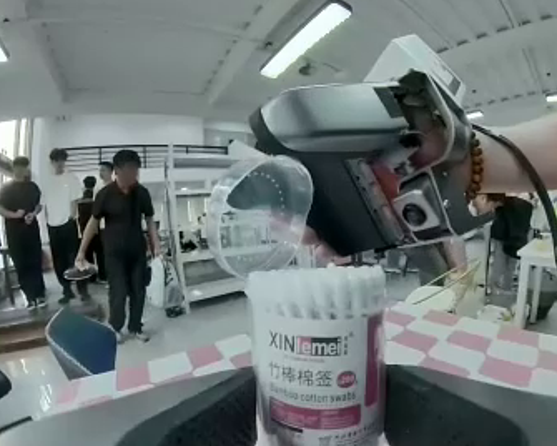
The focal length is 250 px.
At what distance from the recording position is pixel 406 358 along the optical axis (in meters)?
0.366

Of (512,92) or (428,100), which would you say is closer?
(428,100)

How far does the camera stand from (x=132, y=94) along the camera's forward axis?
326.8 centimetres

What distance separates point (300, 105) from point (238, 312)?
10.030 feet

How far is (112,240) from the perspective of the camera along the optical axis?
7.272 feet

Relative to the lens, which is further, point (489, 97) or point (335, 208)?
point (489, 97)

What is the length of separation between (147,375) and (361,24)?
3079 millimetres

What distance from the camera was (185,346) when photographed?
212.1 centimetres

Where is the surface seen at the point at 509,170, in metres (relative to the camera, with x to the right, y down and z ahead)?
(0.215, -0.057, 0.177)

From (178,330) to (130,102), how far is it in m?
3.104

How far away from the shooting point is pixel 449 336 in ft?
1.316

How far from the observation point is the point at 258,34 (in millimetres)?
2186

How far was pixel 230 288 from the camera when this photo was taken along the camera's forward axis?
10.864 feet

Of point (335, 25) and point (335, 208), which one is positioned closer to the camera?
point (335, 208)

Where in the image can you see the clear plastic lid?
(263, 197)

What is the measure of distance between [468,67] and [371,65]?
1348 mm

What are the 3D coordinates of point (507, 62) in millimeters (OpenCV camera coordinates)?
(2875, -2263, 2213)

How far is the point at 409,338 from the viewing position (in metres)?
0.429
